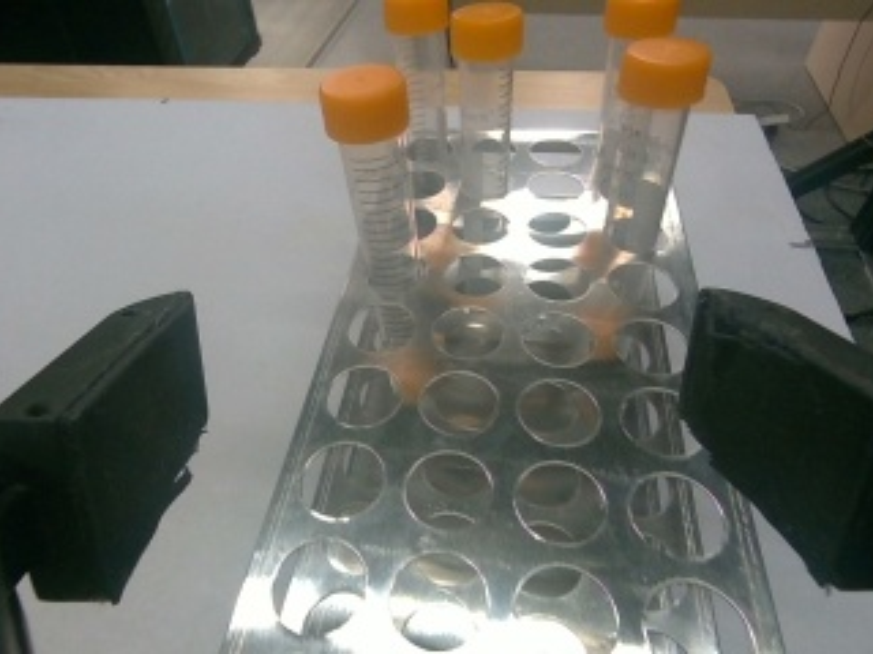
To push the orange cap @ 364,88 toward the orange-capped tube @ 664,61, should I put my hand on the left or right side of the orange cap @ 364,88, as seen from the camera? left
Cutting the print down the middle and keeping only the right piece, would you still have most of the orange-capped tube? yes
